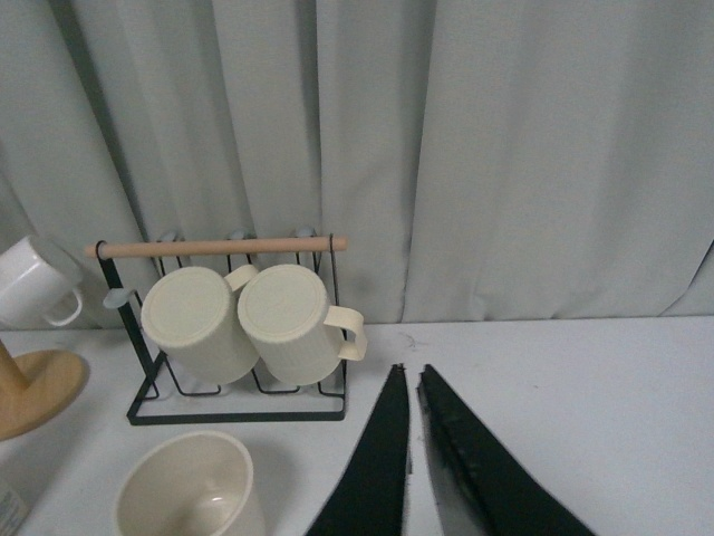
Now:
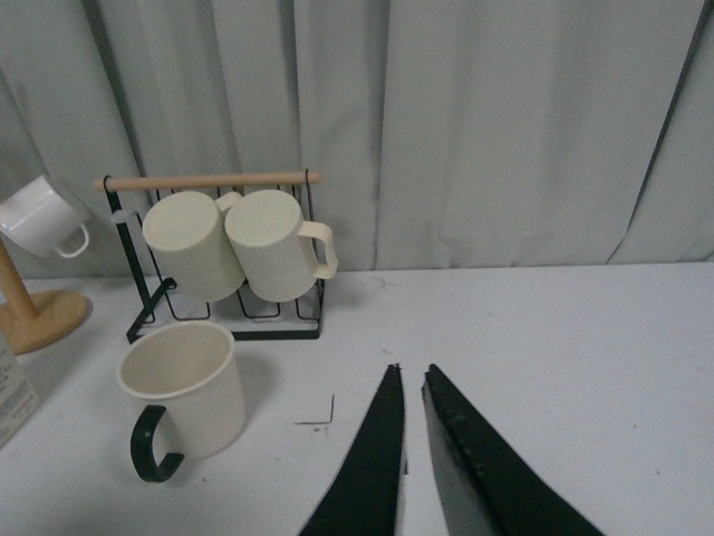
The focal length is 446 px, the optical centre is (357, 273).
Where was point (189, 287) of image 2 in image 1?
[197, 374]
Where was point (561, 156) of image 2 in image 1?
[622, 209]
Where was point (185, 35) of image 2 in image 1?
[187, 79]
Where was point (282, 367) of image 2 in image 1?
[304, 461]
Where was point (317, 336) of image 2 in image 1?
[342, 417]
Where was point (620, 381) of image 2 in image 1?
[698, 486]
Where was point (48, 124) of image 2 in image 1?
[31, 178]
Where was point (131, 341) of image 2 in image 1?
[131, 423]
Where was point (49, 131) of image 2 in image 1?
[33, 185]
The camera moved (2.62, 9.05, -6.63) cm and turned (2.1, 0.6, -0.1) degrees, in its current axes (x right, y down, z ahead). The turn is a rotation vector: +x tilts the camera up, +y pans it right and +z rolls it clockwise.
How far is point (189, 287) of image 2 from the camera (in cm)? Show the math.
Match in image 1: (197, 374)
Lens distortion: small
Corrected for the turn = (197, 374) rotated by (-2.1, -0.6, 0.1) degrees = (190, 391)
Shift in y = 391 - 287 = 104 px
Pixels from centre = 391 - 273 = 118 px
Depth = (focal length * move down - pixels from centre * move ahead) / shift = (446 * 9.05 - 118 * (-6.63)) / 104 = (4036.3 - (-782.34)) / 104 = 4818.64 / 104 = 46.3 cm
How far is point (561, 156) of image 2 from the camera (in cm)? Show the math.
Match in image 1: (622, 209)
Lens distortion: small
Corrected for the turn = (622, 209) rotated by (-2.1, -0.6, 0.1) degrees = (615, 226)
Shift in y = 226 - 156 = 70 px
Pixels from centre = 226 - 273 = -47 px
Depth = (focal length * move down - pixels from centre * move ahead) / shift = (446 * 9.05 - (-47) * (-6.63)) / 70 = (4036.3 - 311.61) / 70 = 3724.69 / 70 = 53.2 cm
